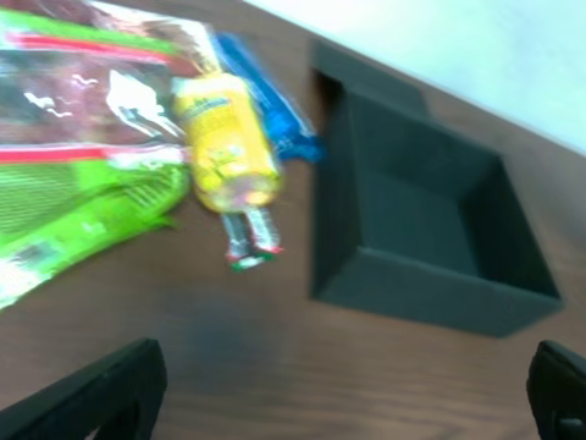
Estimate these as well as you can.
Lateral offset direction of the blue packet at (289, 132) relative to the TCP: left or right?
Left
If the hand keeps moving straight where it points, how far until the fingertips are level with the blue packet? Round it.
28 centimeters
